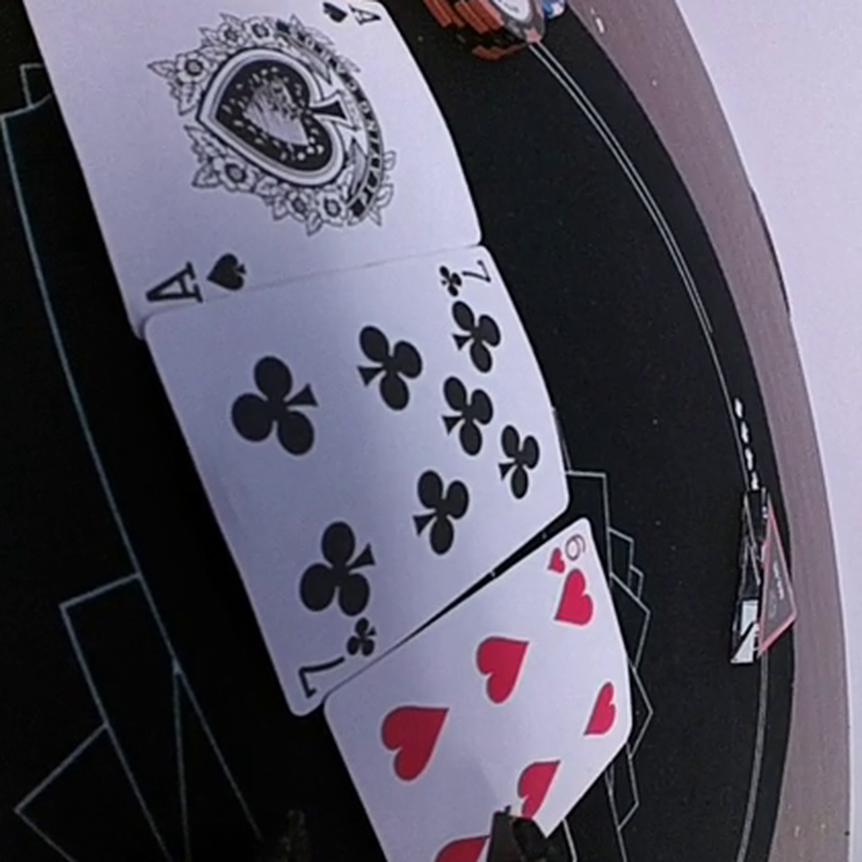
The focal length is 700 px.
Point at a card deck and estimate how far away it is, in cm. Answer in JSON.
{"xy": [364, 411], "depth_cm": 11.4}
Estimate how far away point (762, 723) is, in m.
0.252
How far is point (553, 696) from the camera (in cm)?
14.3
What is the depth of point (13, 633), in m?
0.072
